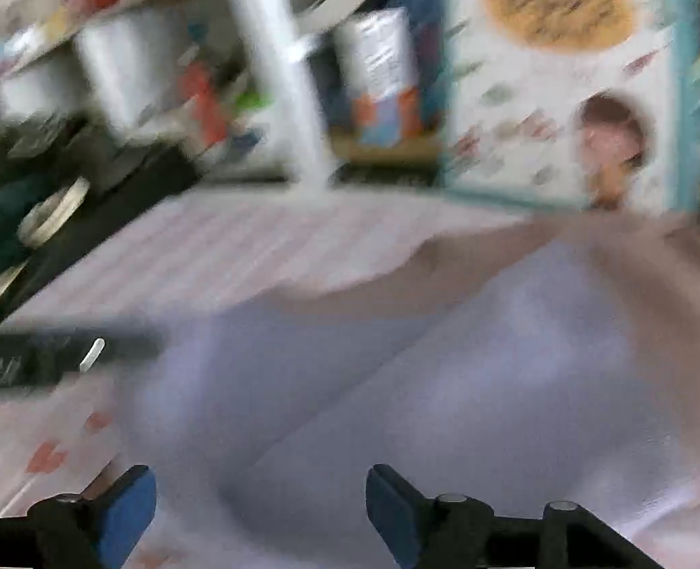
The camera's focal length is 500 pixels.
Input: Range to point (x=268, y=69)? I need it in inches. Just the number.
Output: 21.0
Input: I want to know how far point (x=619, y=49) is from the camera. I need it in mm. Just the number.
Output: 366
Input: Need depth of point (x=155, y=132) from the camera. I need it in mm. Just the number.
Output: 751
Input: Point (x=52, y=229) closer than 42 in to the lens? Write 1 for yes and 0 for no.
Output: 1
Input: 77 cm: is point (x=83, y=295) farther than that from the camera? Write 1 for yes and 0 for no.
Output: 0
